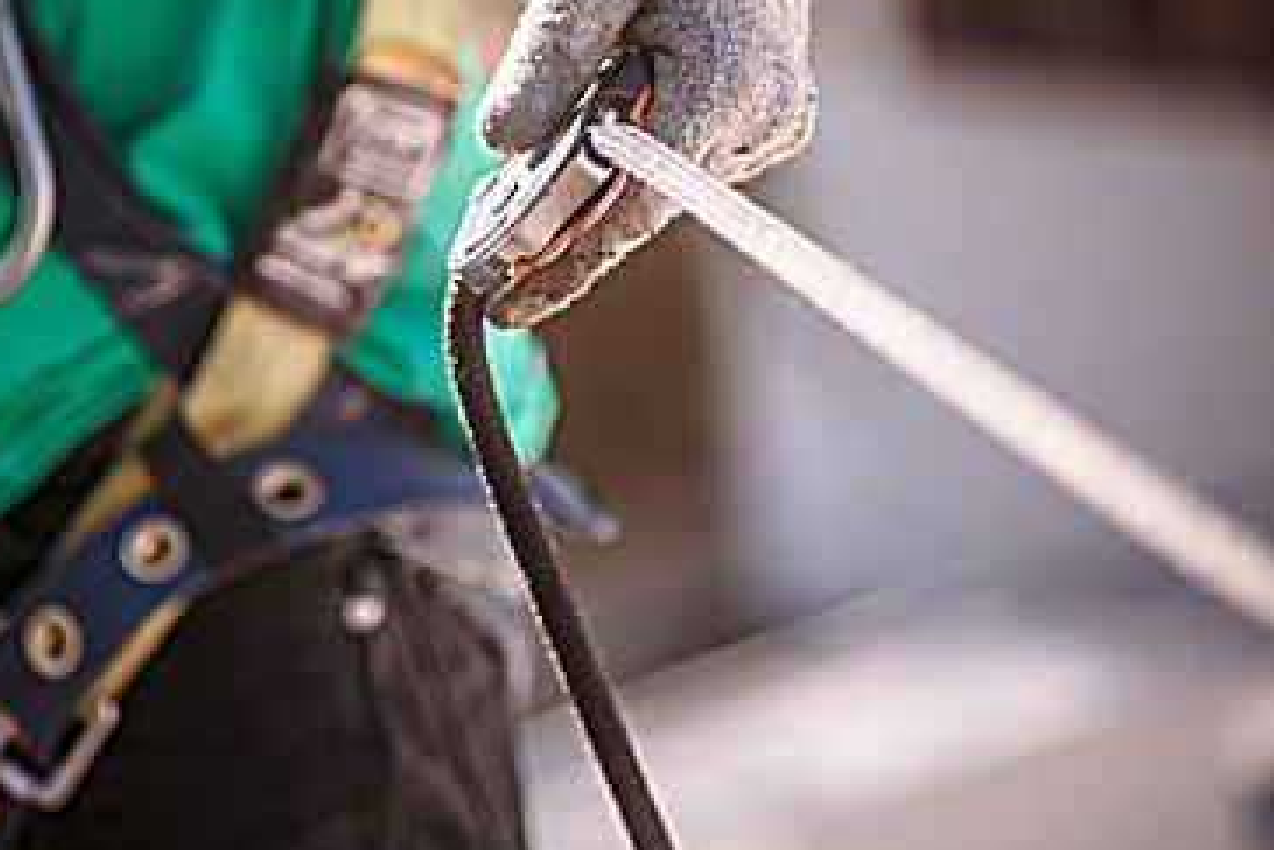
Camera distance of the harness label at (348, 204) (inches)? About 53.0 inches
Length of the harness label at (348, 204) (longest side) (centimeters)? About 8.5 centimeters
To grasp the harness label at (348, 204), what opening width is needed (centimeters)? About 4.7 centimeters
